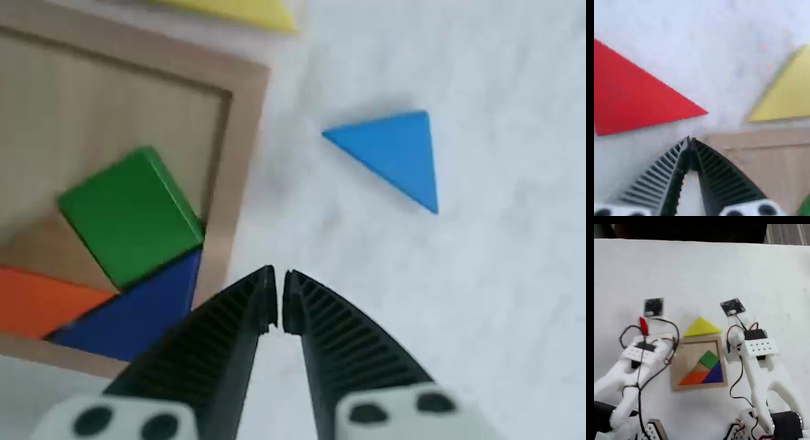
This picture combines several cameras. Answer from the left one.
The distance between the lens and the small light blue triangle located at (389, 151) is 13 centimeters.
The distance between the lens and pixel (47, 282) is 15 centimeters.
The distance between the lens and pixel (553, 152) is 14 centimeters.
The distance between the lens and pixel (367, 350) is 9 centimeters.
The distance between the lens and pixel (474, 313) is 16 centimeters.
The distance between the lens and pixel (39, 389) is 17 centimeters.
